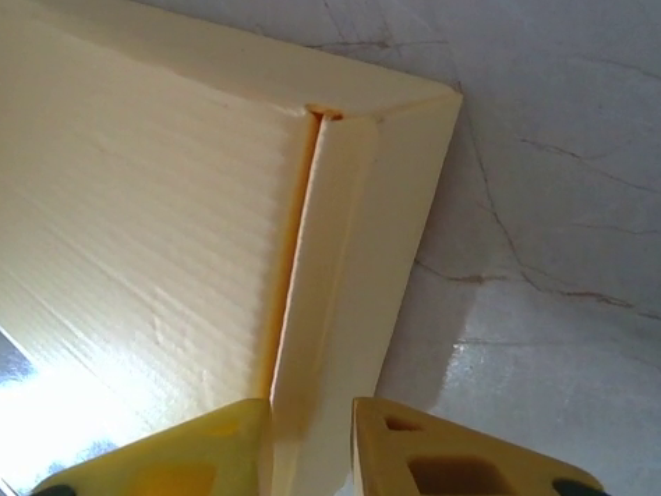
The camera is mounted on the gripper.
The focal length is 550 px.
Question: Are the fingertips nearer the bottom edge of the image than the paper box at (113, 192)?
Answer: Yes.

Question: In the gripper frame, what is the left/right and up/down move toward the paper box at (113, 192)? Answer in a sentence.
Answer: Getting the TCP in line with the paper box at (113, 192) takes 41 millimeters to the left and 28 millimeters up.

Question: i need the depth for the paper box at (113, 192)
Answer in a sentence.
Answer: The z-distance from the camera to the paper box at (113, 192) is 113 millimeters.

